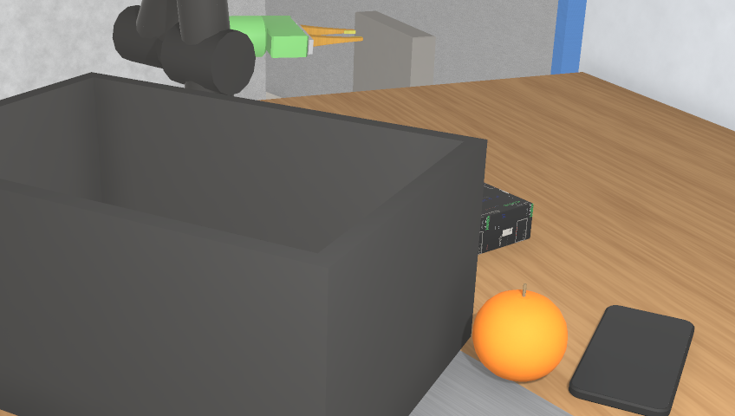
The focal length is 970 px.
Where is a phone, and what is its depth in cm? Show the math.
Pixel: (634, 361)
Opposite edges: (588, 346), (681, 373)
Span in the image = √((681 − 588)² + (373 − 346)²) = 97 px
Physical span ≈ 7.3 cm
Depth = focal length × physical span ÷ span in the image = 970 × 7.3 ÷ 97 = 73.0 cm
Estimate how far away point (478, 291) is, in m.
0.877
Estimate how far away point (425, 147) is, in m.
0.746
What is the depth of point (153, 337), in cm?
59.2
